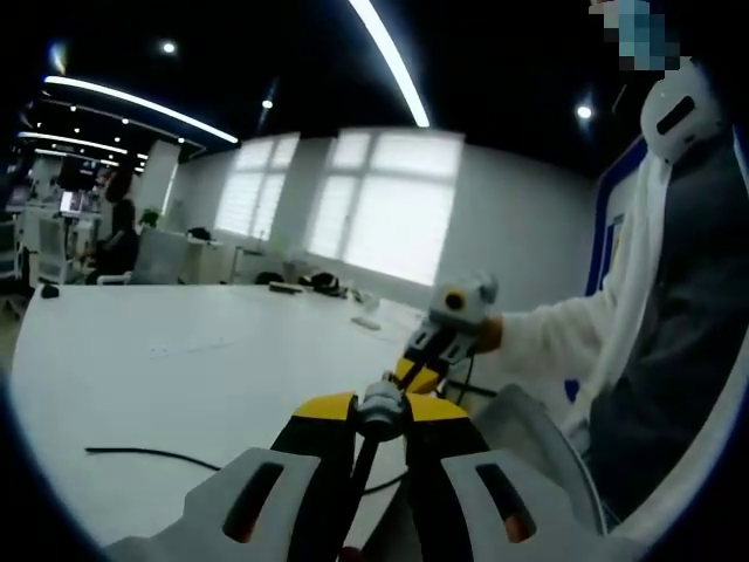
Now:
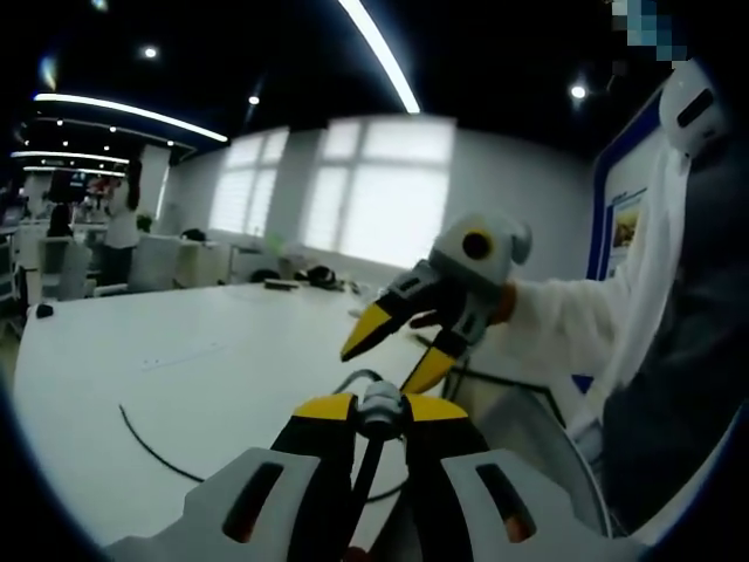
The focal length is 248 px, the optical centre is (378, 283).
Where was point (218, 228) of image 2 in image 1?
[224, 229]
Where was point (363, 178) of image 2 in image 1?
[371, 188]
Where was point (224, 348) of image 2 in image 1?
[229, 344]
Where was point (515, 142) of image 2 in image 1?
[521, 159]
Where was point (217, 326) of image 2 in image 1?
[222, 322]
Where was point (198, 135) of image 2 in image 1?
[209, 134]
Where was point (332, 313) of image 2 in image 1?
[335, 318]
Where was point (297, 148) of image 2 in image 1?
[307, 154]
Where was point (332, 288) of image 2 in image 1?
[335, 295]
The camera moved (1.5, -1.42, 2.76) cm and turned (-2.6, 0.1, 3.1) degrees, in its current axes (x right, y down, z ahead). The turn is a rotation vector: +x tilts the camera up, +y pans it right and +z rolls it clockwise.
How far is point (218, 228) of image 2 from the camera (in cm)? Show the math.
In image 1: (224, 229)
Lens distortion: too large to triangulate
Depth ≈ 341.7 cm
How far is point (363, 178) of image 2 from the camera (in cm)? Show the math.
In image 1: (371, 188)
Lens distortion: small
With the camera's turn undone = (371, 188) rotated by (2.6, -0.1, -3.1) degrees = (365, 175)
Disparity in y = 175 - 178 = -3 px, too small to triangulate
Depth ≈ 259.0 cm
